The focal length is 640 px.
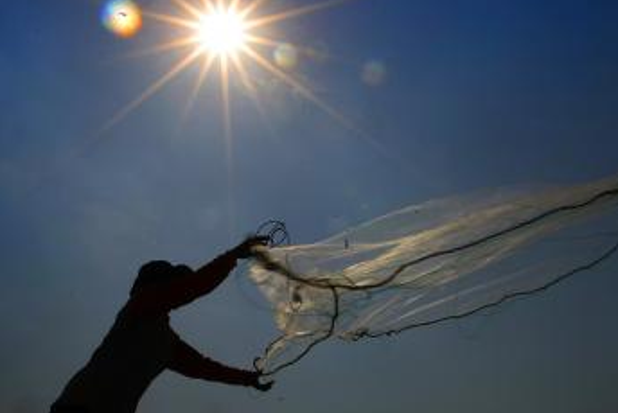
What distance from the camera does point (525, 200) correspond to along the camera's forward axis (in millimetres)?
6627

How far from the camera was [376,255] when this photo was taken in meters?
6.86

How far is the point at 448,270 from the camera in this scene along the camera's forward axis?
21.7 feet

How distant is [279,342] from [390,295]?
4.22 feet

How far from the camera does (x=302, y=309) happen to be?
269 inches

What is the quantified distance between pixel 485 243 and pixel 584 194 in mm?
1122

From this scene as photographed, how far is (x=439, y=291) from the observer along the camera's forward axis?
6.86m

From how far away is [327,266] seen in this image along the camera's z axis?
268 inches

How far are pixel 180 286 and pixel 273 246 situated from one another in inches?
91.9

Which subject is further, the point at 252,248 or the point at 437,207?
the point at 437,207

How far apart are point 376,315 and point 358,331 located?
0.26 m

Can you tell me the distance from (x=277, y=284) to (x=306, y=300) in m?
0.35

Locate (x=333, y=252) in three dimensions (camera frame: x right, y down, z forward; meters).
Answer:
(0.26, 0.51, 6.96)

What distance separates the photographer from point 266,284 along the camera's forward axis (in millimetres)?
6842

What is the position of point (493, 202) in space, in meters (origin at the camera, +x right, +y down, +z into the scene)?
(2.02, -0.05, 6.87)

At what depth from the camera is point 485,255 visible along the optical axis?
6578 millimetres

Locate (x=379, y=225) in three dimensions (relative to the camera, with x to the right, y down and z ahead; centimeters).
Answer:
(80, 22, 717)

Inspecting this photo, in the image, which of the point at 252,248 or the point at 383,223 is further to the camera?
the point at 383,223

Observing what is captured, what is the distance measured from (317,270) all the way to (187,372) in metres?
1.90

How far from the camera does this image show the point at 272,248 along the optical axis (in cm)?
677
